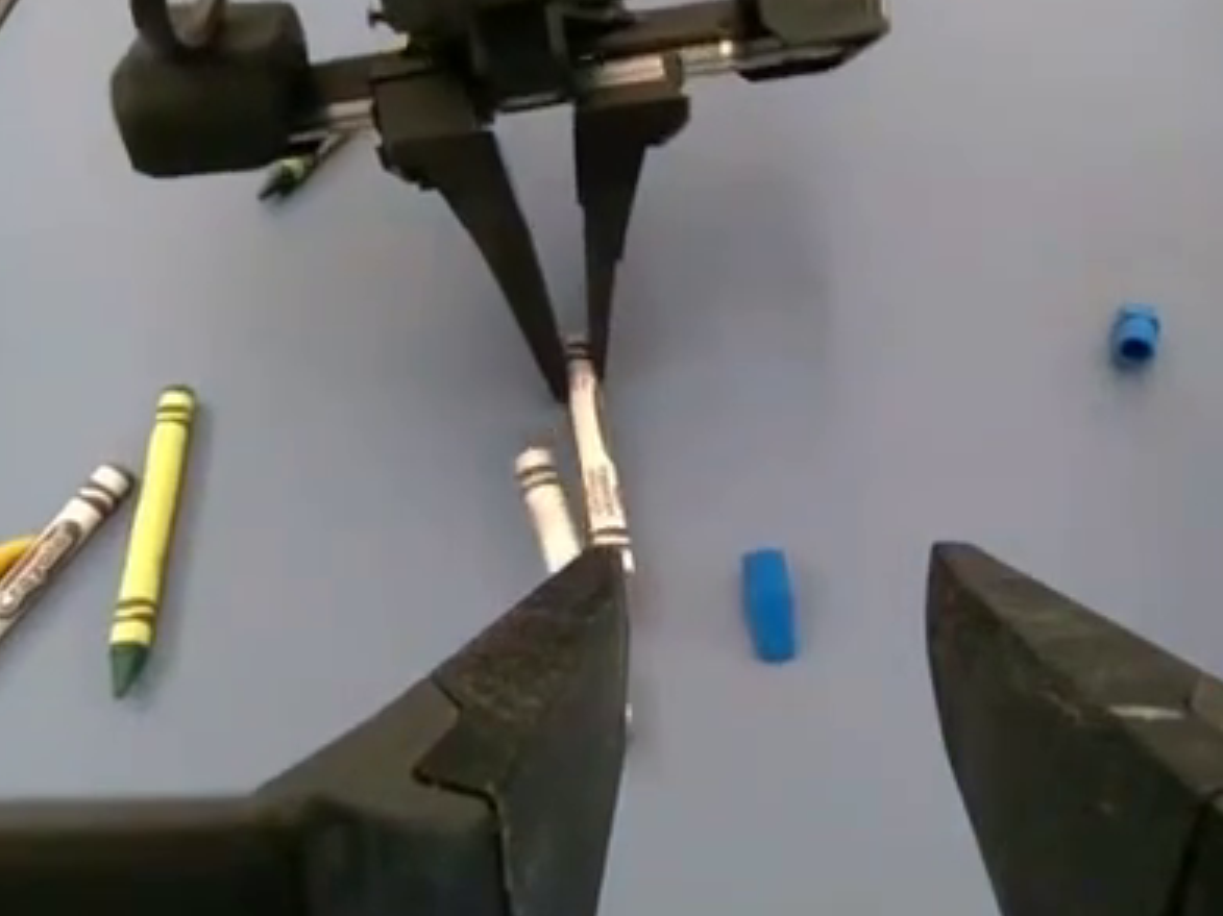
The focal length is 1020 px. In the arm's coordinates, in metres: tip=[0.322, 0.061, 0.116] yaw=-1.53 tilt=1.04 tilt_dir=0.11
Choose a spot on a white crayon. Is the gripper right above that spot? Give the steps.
White crayon: pixel (589, 426)
Going straight down, the gripper lands at: (791, 899)
Gap right in the picture ≈ -0.044 m
Gap up in the picture ≈ 0.114 m
Picture right, in the arm's axes = (cos(yaw), sin(yaw)) = (cos(-1.53), sin(-1.53)) = (0.041, -0.999)
Picture up, in the arm's axes = (-sin(yaw), cos(yaw)) = (0.999, 0.041)
Move = gap right × picture right + gap up × picture up = -0.044 × (0.041, -0.999) + 0.114 × (0.999, 0.041) = (0.112, 0.049) m
Goal = tip + move = (0.322, 0.061) + (0.112, 0.049) = (0.434, 0.110) m
Distance to move = √(0.112² + 0.049²) = 0.122 m
Lined up (within 0.02 m)? 0.122 ≥ 0.02, so no
